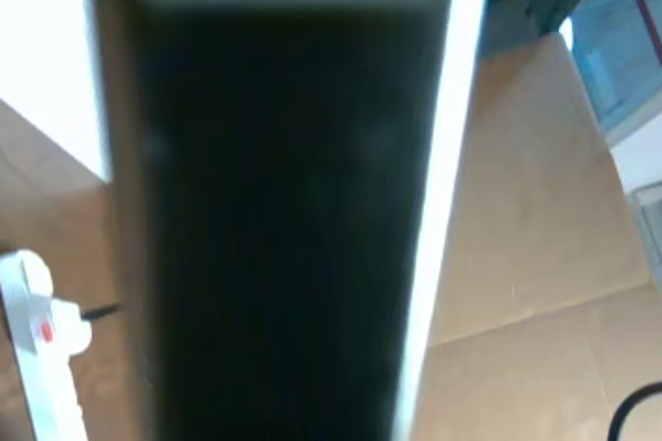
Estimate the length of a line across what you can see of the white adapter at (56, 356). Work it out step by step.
Physical span ≈ 5.6 cm
Opposite edges: (19, 366), (81, 351)
Span in pixels = sqrt((81 - 19)^2 + (366 - 351)^2) = 64 px
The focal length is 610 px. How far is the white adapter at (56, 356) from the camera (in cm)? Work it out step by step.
Distance = focal length * physical span / span in pixels = 610 * 5.6 / 64 = 53.4 cm
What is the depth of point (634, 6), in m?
3.069
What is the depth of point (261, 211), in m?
0.049
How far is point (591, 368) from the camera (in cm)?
90.9
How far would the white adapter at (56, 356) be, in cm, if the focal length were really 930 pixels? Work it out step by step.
Distance = focal length * physical span / span in pixels = 930 * 5.6 / 64 = 81.4 cm
